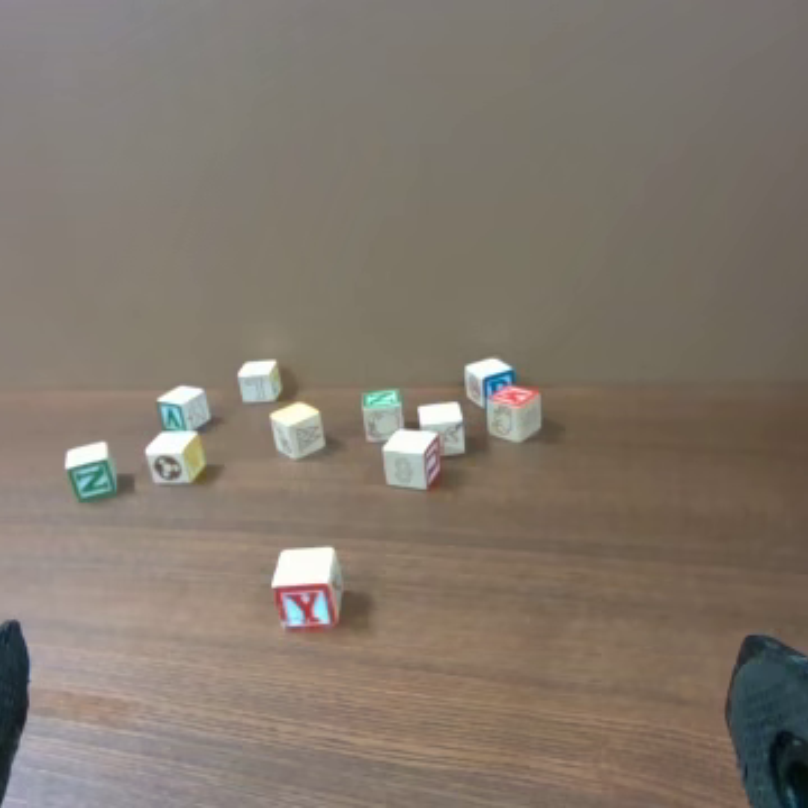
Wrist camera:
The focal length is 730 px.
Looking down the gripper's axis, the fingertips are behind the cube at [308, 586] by 0.231 metres.
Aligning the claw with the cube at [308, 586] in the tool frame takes 0.038 metres left and 0.171 metres down.
